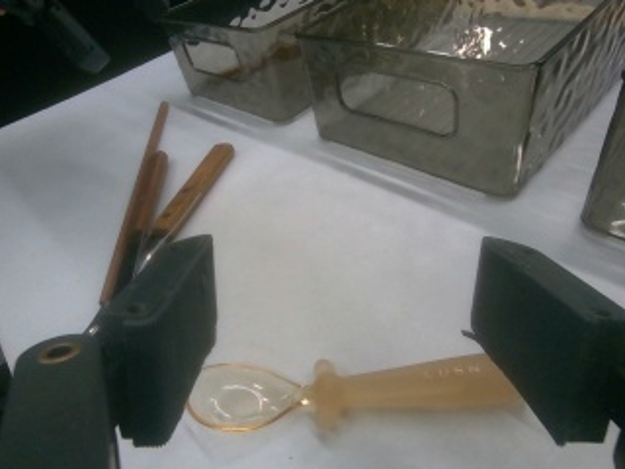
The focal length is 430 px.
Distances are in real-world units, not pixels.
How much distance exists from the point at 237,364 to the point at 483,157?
0.16 meters

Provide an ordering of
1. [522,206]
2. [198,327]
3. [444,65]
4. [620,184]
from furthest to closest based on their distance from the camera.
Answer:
[522,206], [444,65], [620,184], [198,327]

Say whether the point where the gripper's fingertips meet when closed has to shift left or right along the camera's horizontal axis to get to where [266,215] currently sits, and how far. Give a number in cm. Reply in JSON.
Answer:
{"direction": "left", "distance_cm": 3.6}

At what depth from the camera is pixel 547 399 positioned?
0.08 m

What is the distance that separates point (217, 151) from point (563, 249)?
231mm

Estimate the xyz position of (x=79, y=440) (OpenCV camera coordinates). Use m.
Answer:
(-0.027, 0.024, 0.048)

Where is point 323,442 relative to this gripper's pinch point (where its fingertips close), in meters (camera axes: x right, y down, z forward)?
(-0.003, 0.073, 0.049)

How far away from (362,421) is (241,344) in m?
0.07

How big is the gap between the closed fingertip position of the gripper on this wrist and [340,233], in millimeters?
130

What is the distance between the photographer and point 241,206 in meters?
0.28

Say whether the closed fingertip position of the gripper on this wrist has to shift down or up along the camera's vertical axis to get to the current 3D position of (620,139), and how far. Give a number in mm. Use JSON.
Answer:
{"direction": "up", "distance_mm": 45}

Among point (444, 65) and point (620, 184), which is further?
point (444, 65)

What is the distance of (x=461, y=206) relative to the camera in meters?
0.24

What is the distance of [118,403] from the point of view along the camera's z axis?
0.221 feet

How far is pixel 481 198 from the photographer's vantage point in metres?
0.24

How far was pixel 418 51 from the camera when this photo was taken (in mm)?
213

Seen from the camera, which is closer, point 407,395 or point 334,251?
point 407,395

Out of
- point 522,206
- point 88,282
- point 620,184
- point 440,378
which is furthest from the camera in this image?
point 88,282

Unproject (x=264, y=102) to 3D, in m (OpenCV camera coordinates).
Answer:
(-0.039, -0.107, 0.343)

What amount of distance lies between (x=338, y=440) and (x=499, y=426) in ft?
0.19

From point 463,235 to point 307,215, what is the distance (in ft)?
0.30

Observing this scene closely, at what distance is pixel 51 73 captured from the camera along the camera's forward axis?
2.733 ft

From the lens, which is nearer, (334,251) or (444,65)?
(444,65)

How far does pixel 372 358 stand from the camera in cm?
18.3

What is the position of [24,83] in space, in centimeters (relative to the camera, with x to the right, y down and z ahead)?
(-58.3, -30.7, 84.4)

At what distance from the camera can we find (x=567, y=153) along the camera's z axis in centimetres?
25.5

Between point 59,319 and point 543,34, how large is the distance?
43.3 cm
